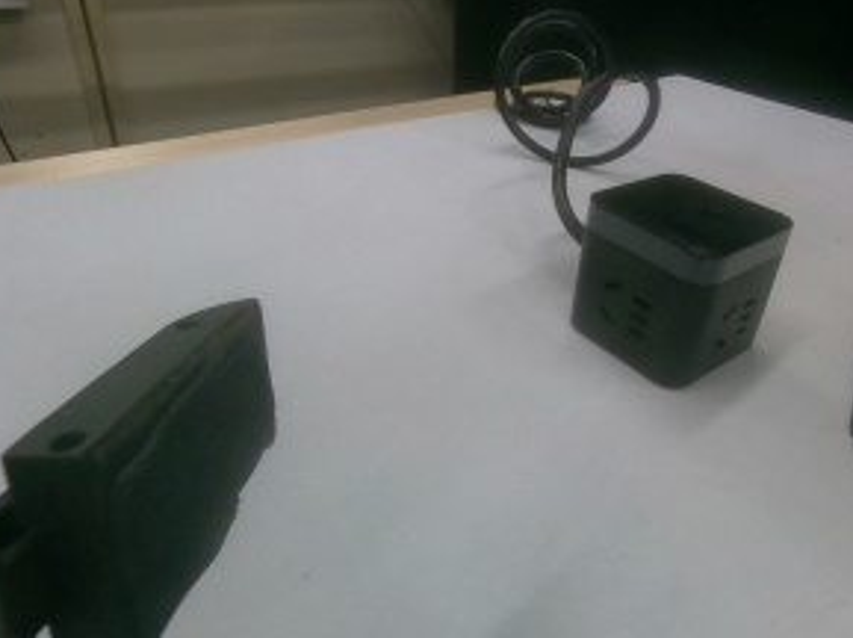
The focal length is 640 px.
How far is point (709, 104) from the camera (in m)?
0.600
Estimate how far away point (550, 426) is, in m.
0.215
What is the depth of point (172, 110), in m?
1.404
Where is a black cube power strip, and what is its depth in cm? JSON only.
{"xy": [683, 246], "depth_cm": 21.2}
